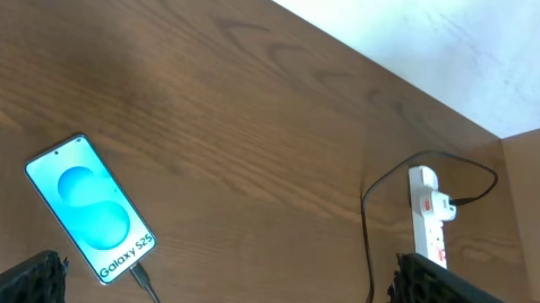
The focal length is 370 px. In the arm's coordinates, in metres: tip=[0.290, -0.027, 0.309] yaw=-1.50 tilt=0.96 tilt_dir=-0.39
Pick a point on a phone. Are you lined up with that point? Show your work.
Phone: at (73, 179)
Going straight down, the gripper lands at: (44, 280)
Error right in the picture ~ 0.008 m
Error up in the picture ~ 0.097 m
Picture right, in the arm's axes = (cos(yaw), sin(yaw)) = (cos(-1.50), sin(-1.50)) = (0.071, -0.997)
Picture up, in the arm's axes = (-sin(yaw), cos(yaw)) = (0.997, 0.071)
Move = error right * picture right + error up * picture up = 0.008 * (0.071, -0.997) + 0.097 * (0.997, 0.071) = (0.097, -0.001) m
Goal = tip + move = (0.290, -0.027) + (0.097, -0.001) = (0.387, -0.028) m
Length of the move = sqrt(0.097**2 + (-0.001)**2) = 0.097 m
Lined up (within 0.02 m)? 0.097 >= 0.02, so no
